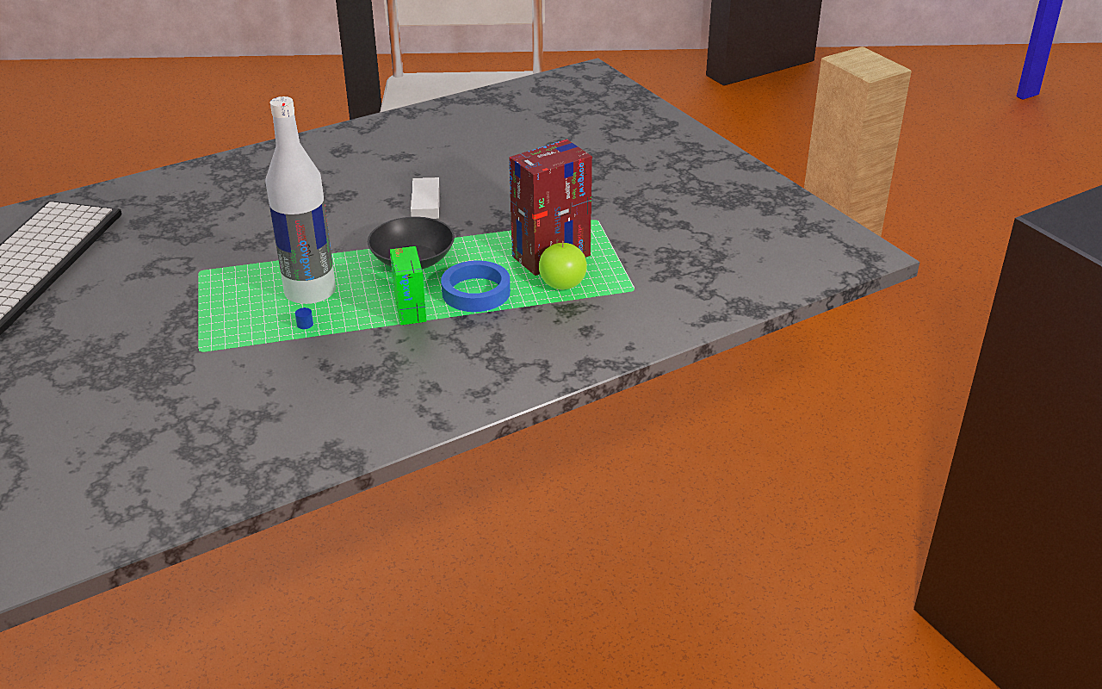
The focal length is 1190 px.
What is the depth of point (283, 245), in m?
1.69
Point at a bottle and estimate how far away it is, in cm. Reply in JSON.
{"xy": [298, 213], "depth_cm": 165.0}
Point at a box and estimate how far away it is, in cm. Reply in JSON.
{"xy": [549, 201], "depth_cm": 173.4}
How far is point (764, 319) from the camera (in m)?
1.70
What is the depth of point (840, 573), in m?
2.39
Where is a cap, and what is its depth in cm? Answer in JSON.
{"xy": [304, 318], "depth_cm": 167.6}
